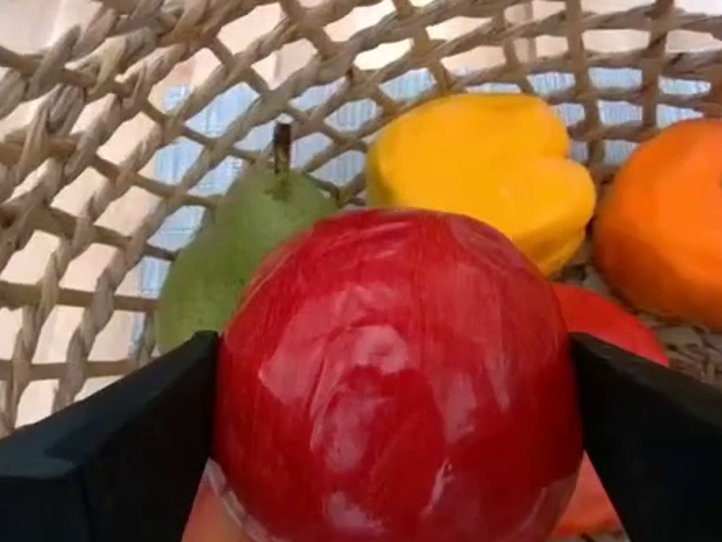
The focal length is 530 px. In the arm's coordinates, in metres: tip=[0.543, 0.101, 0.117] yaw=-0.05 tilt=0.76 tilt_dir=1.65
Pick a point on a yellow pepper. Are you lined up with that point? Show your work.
Yellow pepper: pixel (484, 160)
Spot straight below the gripper: (400, 352)
Gap right in the picture ≈ 0.029 m
Gap up in the picture ≈ 0.073 m
Picture right, in the arm's axes = (cos(yaw), sin(yaw)) = (cos(-0.05), sin(-0.05)) = (0.999, -0.050)
Picture up, in the arm's axes = (-sin(yaw), cos(yaw)) = (0.050, 0.999)
Move = gap right × picture right + gap up × picture up = 0.029 × (0.999, -0.050) + 0.073 × (0.050, 0.999) = (0.033, 0.071) m
New position = tip + move = (0.543, 0.101) + (0.033, 0.071) = (0.576, 0.172) m
Distance to move = √(0.033² + 0.071²) = 0.078 m
Lined up (within 0.02 m)? 0.078 ≥ 0.02, so no
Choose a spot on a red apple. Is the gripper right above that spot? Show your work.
Red apple: pixel (392, 373)
Spot straight below the gripper: (400, 352)
Gap right in the picture ≈ 0.000 m
Gap up in the picture ≈ -0.010 m
Picture right, in the arm's axes = (cos(yaw), sin(yaw)) = (cos(-0.05), sin(-0.05)) = (0.999, -0.050)
Picture up, in the arm's axes = (-sin(yaw), cos(yaw)) = (0.050, 0.999)
Move = gap right × picture right + gap up × picture up = 0.000 × (0.999, -0.050) + (-0.010) × (0.050, 0.999) = (-0.001, -0.010) m
New position = tip + move = (0.543, 0.101) + (-0.001, -0.010) = (0.542, 0.091) m
Distance to move = √((-0.001)² + (-0.010)²) = 0.010 m
Lined up (within 0.02 m)? 0.010 < 0.02, so yes
